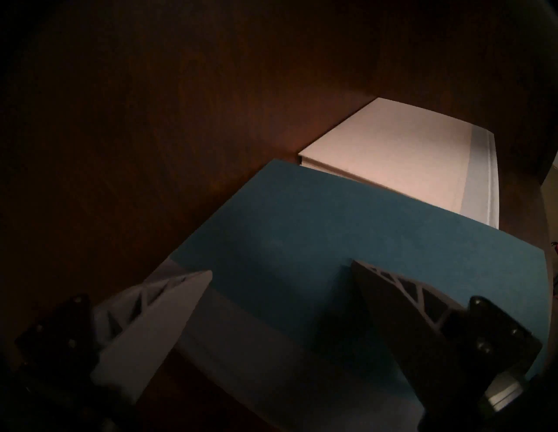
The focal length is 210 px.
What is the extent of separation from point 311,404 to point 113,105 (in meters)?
0.159

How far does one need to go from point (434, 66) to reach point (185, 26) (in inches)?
13.58

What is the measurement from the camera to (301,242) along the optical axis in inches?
4.95

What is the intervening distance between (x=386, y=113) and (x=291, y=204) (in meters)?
0.246

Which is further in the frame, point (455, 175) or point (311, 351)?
point (455, 175)

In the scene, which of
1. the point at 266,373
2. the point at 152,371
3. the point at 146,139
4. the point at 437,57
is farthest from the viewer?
the point at 437,57

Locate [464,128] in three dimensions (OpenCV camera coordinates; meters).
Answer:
(0.262, -0.125, 0.251)

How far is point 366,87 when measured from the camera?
0.955ft

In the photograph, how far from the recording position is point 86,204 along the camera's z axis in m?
0.096

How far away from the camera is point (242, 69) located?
0.132 meters

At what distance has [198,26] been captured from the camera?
9.7 centimetres

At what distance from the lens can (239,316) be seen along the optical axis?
3.94 inches

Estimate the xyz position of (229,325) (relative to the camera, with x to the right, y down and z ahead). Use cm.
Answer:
(-2.3, 5.2, 9.8)

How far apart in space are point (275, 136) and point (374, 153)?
10.7 centimetres

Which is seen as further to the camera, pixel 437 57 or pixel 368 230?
pixel 437 57

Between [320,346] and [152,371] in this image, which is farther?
[320,346]

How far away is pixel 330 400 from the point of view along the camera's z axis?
7.3 cm

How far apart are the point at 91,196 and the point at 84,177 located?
0.43 inches

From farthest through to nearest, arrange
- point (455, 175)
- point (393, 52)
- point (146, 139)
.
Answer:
point (393, 52), point (455, 175), point (146, 139)

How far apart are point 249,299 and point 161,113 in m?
0.111

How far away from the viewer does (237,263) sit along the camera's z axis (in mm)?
120

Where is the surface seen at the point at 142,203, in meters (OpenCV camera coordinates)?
(-0.083, -0.008, 0.121)

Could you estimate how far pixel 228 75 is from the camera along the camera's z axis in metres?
0.127
